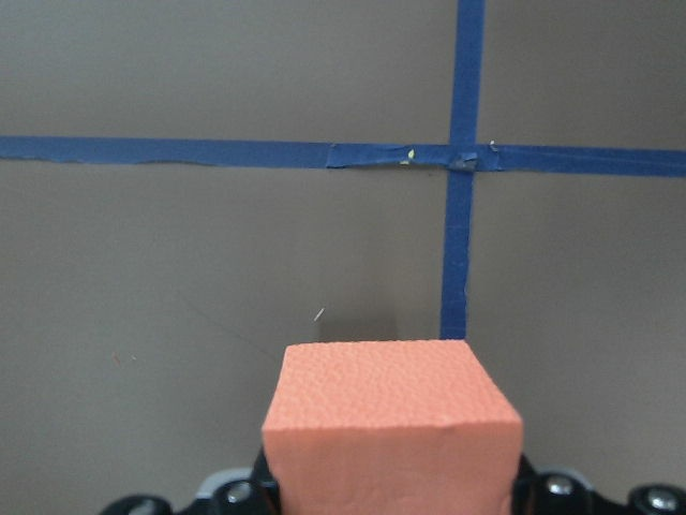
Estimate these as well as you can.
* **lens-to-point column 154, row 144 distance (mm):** 190
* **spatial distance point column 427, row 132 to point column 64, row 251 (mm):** 147
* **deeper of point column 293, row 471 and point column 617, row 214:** point column 617, row 214
